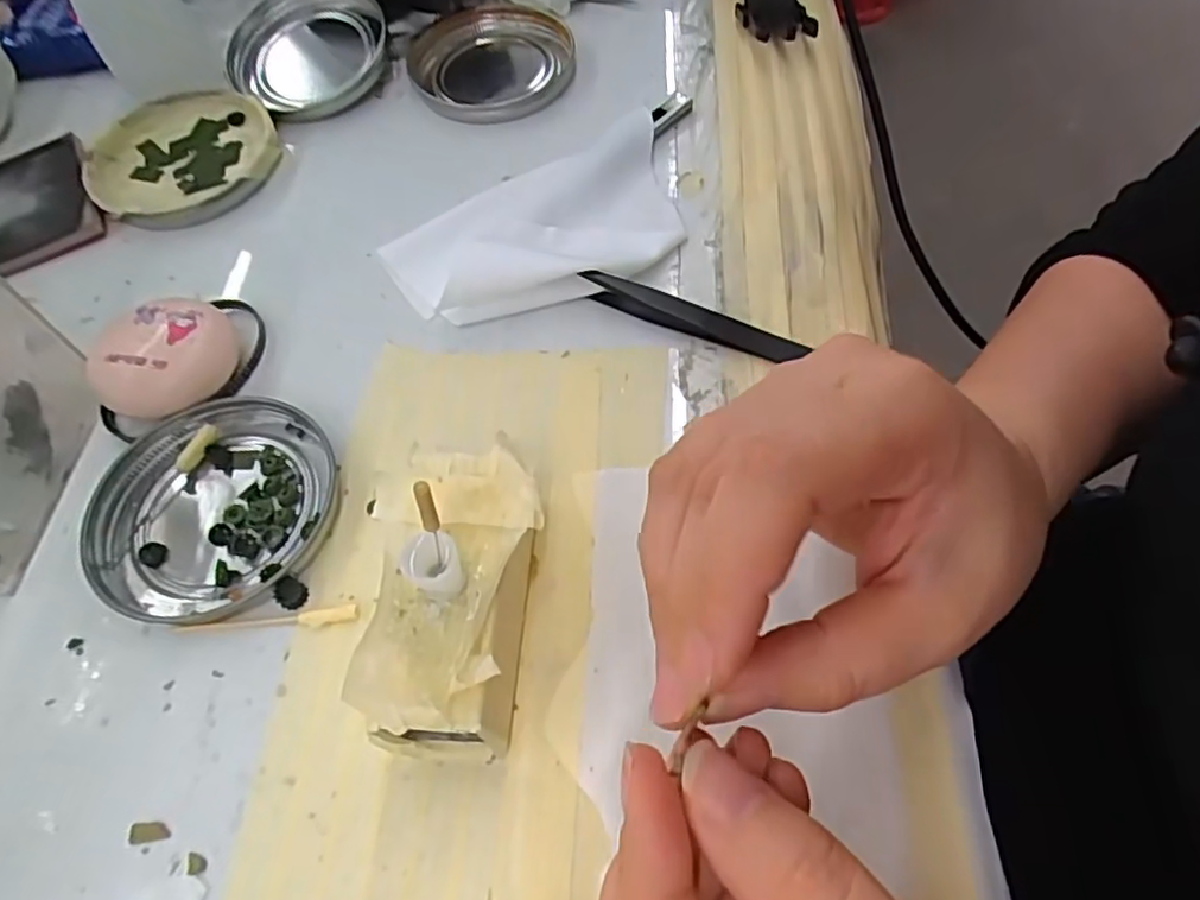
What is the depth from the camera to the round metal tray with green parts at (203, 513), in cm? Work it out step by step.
Edges: (84, 511), (338, 511)
Real size across the view ≈ 8.4 cm
Size in pixels = 338 - 84 = 254 px
Focal length ≈ 750 px
Depth = focal length · real size / size in pixels = 750 · 8.4 / 254 = 24.8 cm
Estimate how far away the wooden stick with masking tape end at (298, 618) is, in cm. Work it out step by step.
Edges: (181, 632), (360, 607)
Real size across the view ≈ 5.6 cm
Size in pixels = √((360 - 181)² + (632 - 607)²) = 181 px
Depth = focal length · real size / size in pixels = 750 · 5.6 / 181 = 23.2 cm
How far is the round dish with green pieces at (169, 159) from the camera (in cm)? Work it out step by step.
Edges: (88, 196), (273, 122)
Real size across the view ≈ 8.9 cm
Size in pixels = √((273 - 88)² + (196 - 122)²) = 199 px
Depth = focal length · real size / size in pixels = 750 · 8.9 / 199 = 33.5 cm
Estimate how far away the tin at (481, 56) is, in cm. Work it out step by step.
Edges: (406, 63), (576, 63)
Real size across the view ≈ 8.2 cm
Size in pixels = 576 - 406 = 170 px
Depth = focal length · real size / size in pixels = 750 · 8.2 / 170 = 36.2 cm
